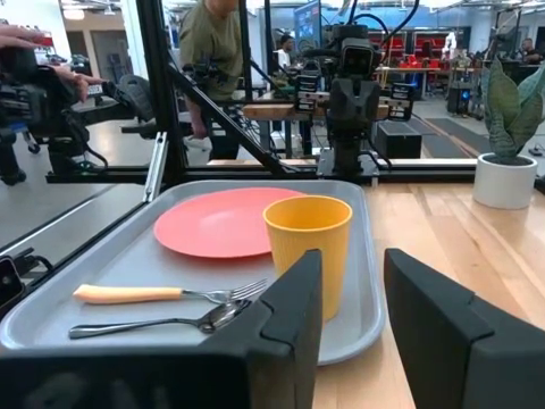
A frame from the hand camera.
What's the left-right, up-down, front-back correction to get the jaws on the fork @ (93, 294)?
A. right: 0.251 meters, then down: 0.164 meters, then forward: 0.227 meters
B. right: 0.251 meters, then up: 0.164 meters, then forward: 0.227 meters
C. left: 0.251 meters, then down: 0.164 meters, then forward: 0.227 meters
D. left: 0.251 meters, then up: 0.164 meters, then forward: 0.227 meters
C
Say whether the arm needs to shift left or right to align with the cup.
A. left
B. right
A
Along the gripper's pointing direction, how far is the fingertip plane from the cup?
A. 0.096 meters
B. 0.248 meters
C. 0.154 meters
B
